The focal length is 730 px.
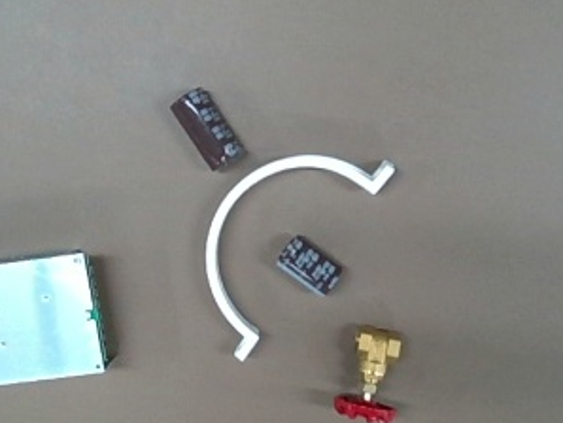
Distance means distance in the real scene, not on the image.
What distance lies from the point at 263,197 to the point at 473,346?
0.708ft

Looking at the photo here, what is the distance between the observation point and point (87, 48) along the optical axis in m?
0.586

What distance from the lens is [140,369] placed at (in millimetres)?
618

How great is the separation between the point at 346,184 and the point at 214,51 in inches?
5.88

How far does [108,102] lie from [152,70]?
4.4 cm

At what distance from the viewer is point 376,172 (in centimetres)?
57.9

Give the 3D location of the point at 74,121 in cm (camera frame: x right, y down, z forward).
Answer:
(-16.8, -7.2, 59.3)

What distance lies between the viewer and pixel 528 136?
0.592 meters

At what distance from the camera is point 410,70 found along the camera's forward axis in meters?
0.587

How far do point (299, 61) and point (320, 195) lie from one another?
0.108 meters

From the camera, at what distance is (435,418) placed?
62.0 centimetres

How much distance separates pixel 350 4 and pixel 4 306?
0.363 metres

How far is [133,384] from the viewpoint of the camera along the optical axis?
619 mm

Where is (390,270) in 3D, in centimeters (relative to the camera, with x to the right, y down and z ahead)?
(8.9, 4.9, 60.6)

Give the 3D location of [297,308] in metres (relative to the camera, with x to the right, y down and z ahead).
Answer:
(0.013, 0.081, 0.610)

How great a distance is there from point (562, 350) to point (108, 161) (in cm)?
40.8

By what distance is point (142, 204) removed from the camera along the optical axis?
23.66 inches

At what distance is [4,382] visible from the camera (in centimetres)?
58.2
